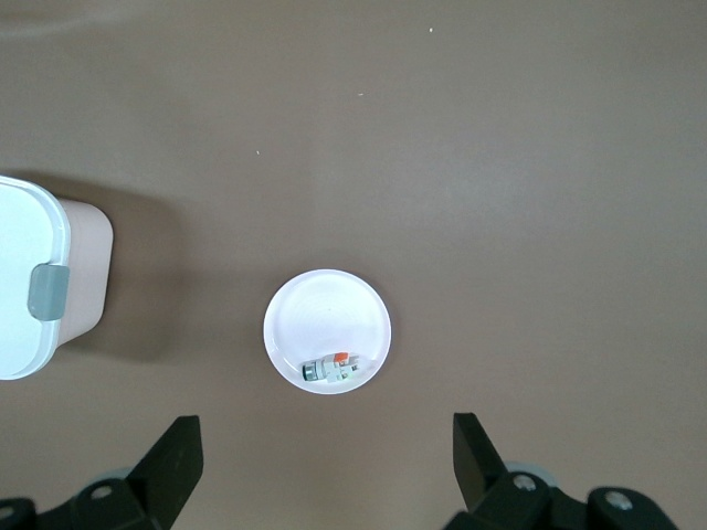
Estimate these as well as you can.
1. The spot at (128, 87) is how far from the camera? [centimetres]
61.2 centimeters
2. How far is the pink plate located at (326, 315) away from the spot at (308, 105)? [centimetres]
30.1 centimeters
3. What's the z-distance of the pink plate located at (326, 315) from the camera? [centimetres]
62.4 centimeters
4. Does the spot at (308, 105) fall at a range of less than 30 centimeters from the camera? Return a boolean.
false
5. From this vantage point, how far off is the spot at (518, 49)? [centimetres]
58.3 centimeters
6. please estimate depth for the spot at (146, 324)
[centimetres]
64.3 centimeters
